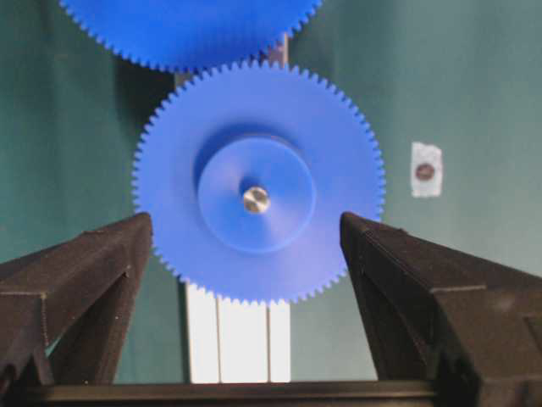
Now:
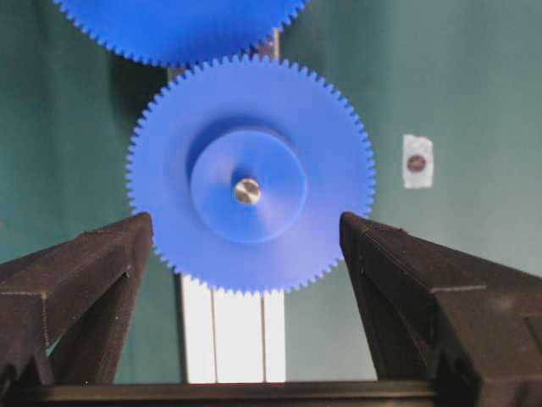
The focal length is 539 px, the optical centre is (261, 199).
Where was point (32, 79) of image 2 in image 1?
[37, 83]
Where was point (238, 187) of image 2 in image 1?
[246, 196]
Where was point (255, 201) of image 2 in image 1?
[263, 210]
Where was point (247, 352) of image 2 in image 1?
[252, 361]
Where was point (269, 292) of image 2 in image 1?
[276, 302]
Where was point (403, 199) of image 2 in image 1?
[412, 208]
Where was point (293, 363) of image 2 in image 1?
[298, 373]
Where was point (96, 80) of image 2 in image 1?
[102, 85]
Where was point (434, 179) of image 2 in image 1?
[443, 187]
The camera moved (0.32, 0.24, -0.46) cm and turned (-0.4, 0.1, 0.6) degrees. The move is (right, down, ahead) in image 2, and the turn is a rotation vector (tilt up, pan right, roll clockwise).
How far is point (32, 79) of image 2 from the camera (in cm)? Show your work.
Same point in image 1: (37, 83)
Lens distortion: small
Without the rotation = (37, 83) rotated by (0.4, -0.1, -0.6) degrees = (34, 81)
Parallax in x = 34 - 32 = 2 px, too small to triangulate
Estimated depth: about 33.2 cm
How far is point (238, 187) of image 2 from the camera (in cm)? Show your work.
Same point in image 1: (246, 196)
Lens distortion: small
Without the rotation = (246, 196) rotated by (0.4, -0.1, -0.6) degrees = (245, 192)
Parallax in x = 245 - 238 = 7 px, too small to triangulate
Estimated depth: about 25.8 cm
